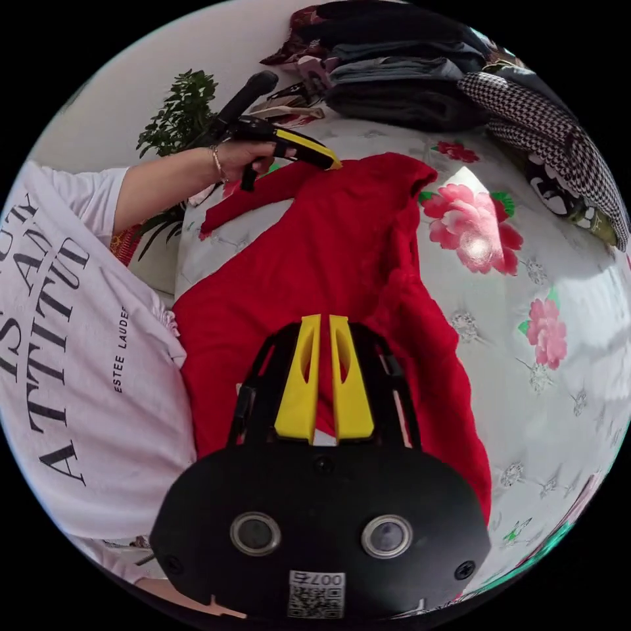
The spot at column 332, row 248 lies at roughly 24.1 cm from the camera.
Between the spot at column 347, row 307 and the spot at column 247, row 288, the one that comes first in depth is the spot at column 347, row 307.
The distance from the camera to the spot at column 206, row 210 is 43.1 cm.
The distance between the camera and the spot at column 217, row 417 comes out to 25.9 cm.
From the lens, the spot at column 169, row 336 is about 29.9 cm away.
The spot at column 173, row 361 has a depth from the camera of 30.7 cm.
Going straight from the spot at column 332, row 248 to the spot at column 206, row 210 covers 45.2 cm.
